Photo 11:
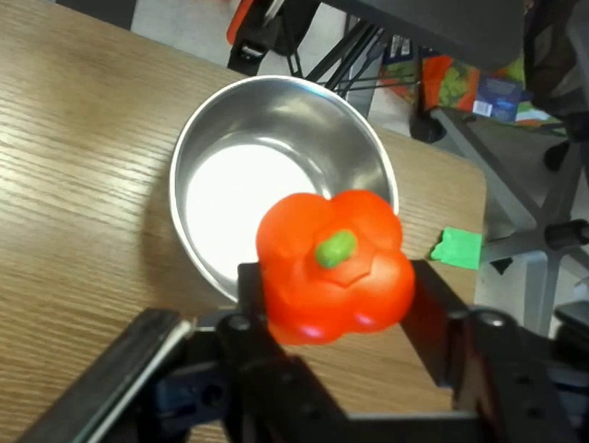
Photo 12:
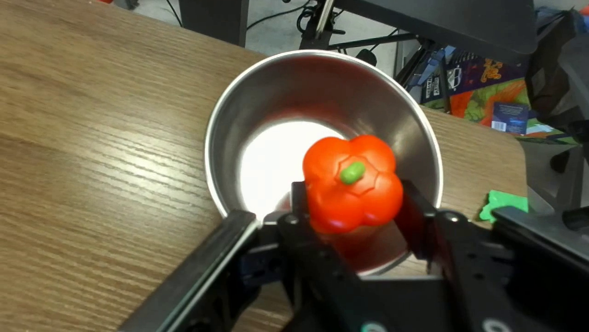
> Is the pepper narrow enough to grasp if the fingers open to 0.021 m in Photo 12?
no
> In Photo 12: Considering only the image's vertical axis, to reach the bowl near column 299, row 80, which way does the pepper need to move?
up
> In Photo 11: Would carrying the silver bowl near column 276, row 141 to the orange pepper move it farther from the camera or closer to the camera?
closer
